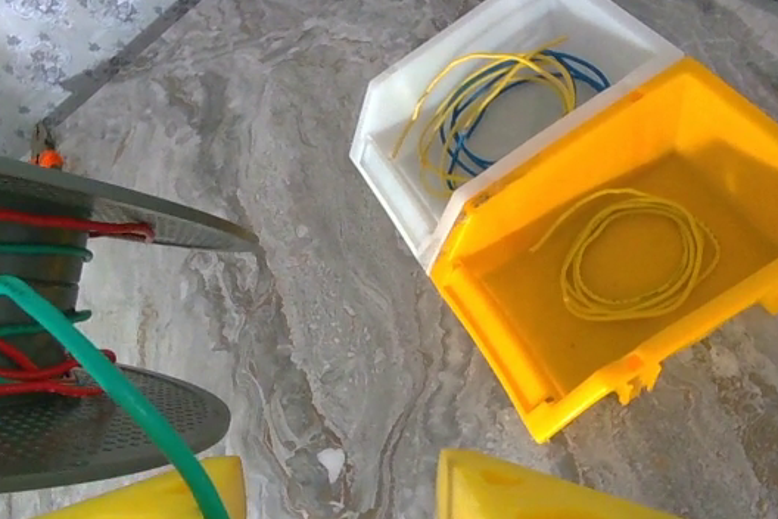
1. Project the fingertip-to-orange bin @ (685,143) vector onto the approach axis: how long is it? I need it in cm. Use a full sentence.
The approach-axis offset between the TCP and the orange bin is 26.6 cm.
2. How much lateral travel brings the tool tip in line with the orange bin? I need it in cm. Use a full sentence.
Seen from the wrist camera, the orange bin is offset from the fingertips by 20.7 cm right.
